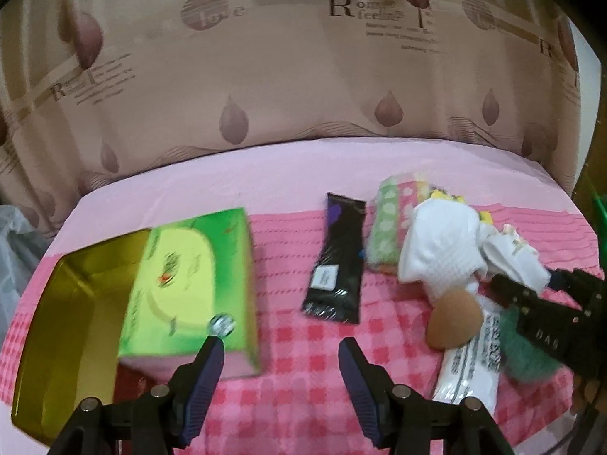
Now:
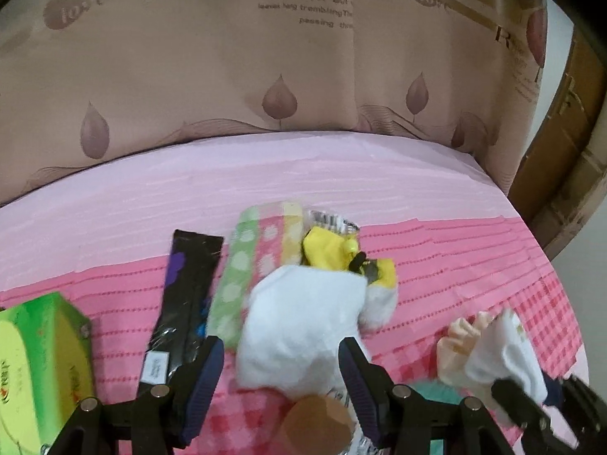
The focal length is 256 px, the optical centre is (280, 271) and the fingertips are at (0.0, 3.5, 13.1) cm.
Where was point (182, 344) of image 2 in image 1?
[348, 262]
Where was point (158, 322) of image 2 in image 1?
[324, 247]
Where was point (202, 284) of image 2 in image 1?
[355, 228]
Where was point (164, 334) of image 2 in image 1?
[333, 252]
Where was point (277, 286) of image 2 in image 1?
[432, 204]
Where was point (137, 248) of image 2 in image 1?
[291, 204]
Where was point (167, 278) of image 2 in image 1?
[329, 220]
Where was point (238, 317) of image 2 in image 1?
[394, 239]
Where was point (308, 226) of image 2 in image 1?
[432, 190]
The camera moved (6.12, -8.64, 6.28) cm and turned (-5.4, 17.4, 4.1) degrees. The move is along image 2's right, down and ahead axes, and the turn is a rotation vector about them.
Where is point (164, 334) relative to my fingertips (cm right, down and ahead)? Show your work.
Same point in image 1: (333, 252)
Lens distortion: significant, but it mostly cancels in the depth
Corrected for the turn = (333, 252) rotated by (5.4, -17.4, -4.1) degrees = (252, 227)
Parallax in y = 227 − 334 = -107 px
Pixels from centre = 227 − 271 = -44 px
Depth = (focal length × move down − pixels from centre × move ahead) ÷ parallax = (256 × (-8.64) − (-44) × 6.28) ÷ (-107) = (-2211.84 − (-276.32)) ÷ (-107) = -1935.52 ÷ (-107) = 18.1 cm
Right of the camera ≈ -9.1 cm
Down from the camera ≈ 4.9 cm
Offset = (right, down, depth) − fingertips = (-9.1, 4.9, 18.1) − (0.0, 3.5, 13.1) = (-9.1, 1.4, 5.0) cm
Between the fingers? no
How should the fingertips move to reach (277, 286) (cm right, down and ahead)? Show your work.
Same point in image 1: (432, 204)
Lens distortion: too large to triangulate
Depth ≈ 13.9 cm
Right of the camera = (x − centre x) × depth ÷ focal length = (277 − 280) × 13.9 ÷ 256 = -0.2 cm
Down from the camera = (y − centre y) × depth ÷ focal length = (286 − 271) × 13.9 ÷ 256 = 0.8 cm
Offset = (right, down, depth) − fingertips = (-0.2, 0.8, 13.9) − (0.0, 3.5, 13.1) = (-0.2, -2.7, 0.8) cm
Between the fingers? no
